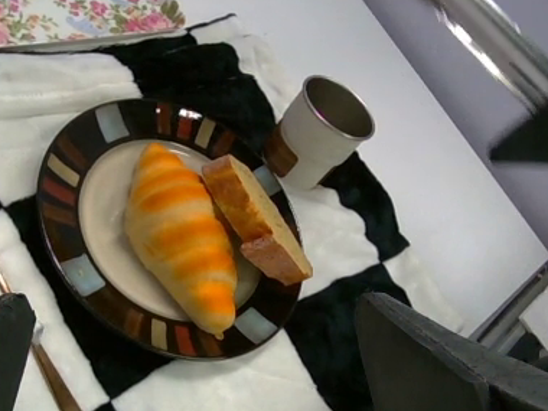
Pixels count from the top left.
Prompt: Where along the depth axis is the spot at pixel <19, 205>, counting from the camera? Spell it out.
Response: three hundred sixty-seven millimetres

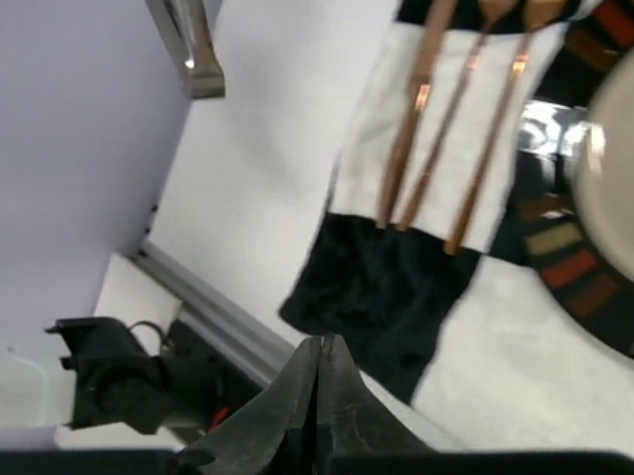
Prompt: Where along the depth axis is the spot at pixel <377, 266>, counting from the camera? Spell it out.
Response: four hundred ten millimetres

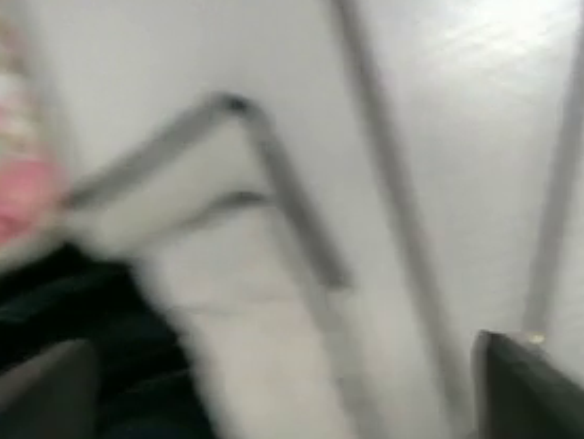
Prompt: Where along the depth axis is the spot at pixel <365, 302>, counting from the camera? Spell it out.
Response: three hundred three millimetres

